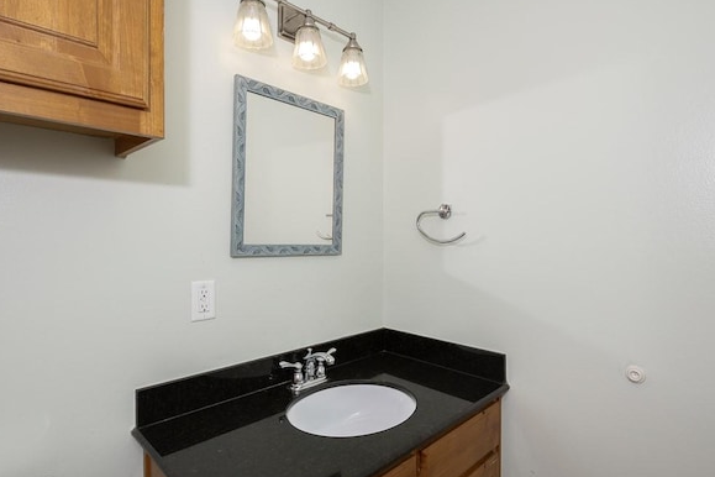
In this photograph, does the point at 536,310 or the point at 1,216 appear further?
the point at 536,310

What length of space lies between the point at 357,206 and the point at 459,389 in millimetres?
882

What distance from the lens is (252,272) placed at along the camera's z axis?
4.59 ft

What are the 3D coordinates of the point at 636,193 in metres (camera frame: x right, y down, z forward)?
(0.89, -0.14, 1.23)

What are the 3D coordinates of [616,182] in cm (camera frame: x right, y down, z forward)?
(85, -19, 126)

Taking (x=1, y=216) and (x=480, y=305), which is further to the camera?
(x=480, y=305)

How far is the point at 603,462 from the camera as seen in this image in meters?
1.30

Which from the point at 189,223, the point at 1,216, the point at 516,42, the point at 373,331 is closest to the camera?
the point at 1,216

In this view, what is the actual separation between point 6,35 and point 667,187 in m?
1.67

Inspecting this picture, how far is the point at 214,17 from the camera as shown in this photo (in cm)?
129

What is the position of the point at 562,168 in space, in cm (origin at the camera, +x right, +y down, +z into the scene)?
(73, -25, 137)

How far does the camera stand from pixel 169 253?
1.19m

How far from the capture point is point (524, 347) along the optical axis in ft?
4.81

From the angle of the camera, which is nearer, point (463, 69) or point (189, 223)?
point (189, 223)

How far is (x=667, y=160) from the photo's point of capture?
3.85ft

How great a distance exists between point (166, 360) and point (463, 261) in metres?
1.16

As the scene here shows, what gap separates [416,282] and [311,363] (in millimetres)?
609

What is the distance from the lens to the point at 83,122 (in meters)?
0.79

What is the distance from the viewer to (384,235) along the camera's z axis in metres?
1.92

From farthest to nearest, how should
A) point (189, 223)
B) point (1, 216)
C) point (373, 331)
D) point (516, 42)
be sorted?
1. point (373, 331)
2. point (516, 42)
3. point (189, 223)
4. point (1, 216)

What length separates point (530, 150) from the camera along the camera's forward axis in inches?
56.8

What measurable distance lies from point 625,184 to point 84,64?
1.50 metres

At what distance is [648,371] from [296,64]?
1.60m
